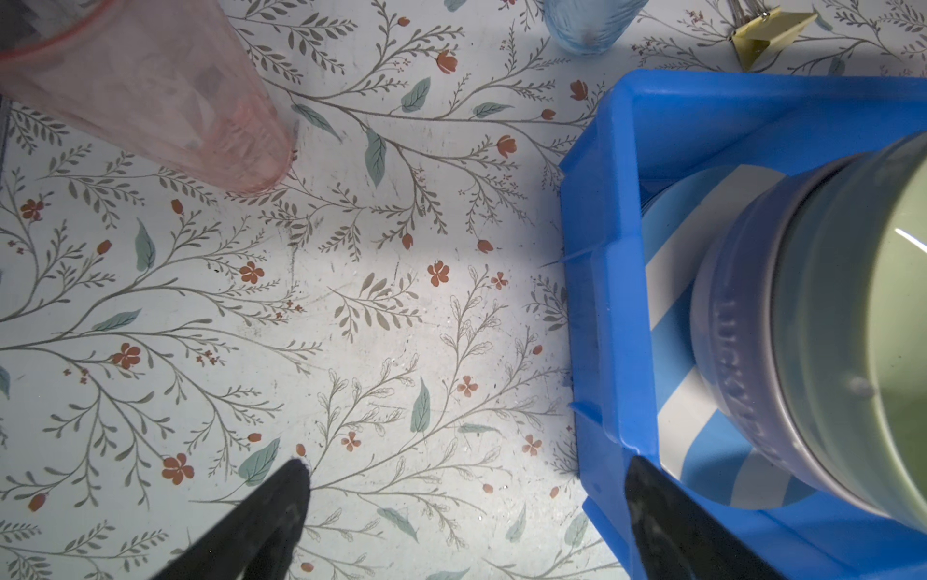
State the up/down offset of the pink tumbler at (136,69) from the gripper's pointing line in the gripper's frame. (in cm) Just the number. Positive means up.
10.1

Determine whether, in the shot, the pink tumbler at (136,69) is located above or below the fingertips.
above

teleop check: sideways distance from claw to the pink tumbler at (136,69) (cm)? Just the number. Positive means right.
-10.8

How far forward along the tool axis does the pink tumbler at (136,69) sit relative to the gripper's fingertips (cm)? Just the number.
6.9

